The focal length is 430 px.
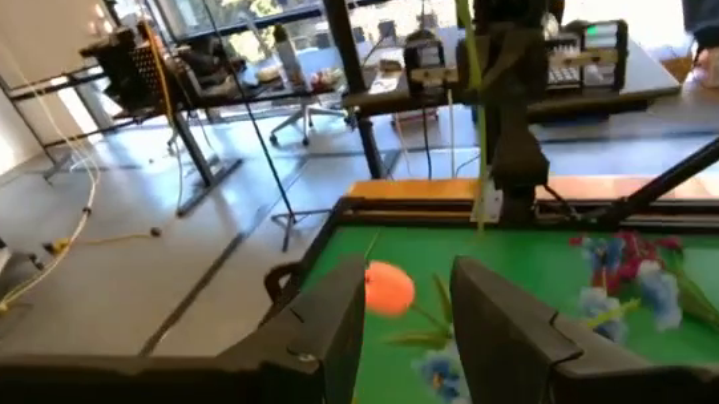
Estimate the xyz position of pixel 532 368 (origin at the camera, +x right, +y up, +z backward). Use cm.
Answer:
(2.7, -2.6, -6.5)

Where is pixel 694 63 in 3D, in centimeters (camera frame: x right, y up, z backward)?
(206.4, 85.7, -259.0)

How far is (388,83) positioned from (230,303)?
1522 mm

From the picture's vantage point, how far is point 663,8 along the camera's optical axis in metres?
2.735

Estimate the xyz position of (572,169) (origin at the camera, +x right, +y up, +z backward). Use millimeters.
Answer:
(1192, 183, -2382)

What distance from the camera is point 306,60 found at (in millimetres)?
2383

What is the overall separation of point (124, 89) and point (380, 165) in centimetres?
156.0

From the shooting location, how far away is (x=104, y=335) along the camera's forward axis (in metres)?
2.249

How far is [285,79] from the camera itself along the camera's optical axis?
88.68 inches

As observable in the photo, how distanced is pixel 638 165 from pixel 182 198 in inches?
120.99

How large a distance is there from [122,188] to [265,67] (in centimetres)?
215.4

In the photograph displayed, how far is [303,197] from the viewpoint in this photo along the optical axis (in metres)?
2.852

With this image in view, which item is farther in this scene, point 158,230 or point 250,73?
point 158,230

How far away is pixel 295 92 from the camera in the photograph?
2124 mm

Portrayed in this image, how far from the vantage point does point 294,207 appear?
2782 millimetres

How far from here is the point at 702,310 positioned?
52.7 cm

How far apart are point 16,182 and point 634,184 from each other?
5.677 meters

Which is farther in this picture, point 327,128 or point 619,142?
point 327,128

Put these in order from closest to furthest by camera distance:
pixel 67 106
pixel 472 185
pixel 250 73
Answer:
pixel 472 185
pixel 250 73
pixel 67 106

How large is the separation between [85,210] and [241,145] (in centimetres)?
138.6

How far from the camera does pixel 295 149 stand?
3.518 m

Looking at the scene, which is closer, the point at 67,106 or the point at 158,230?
the point at 158,230

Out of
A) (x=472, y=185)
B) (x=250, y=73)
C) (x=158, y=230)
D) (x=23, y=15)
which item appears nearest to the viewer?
(x=472, y=185)
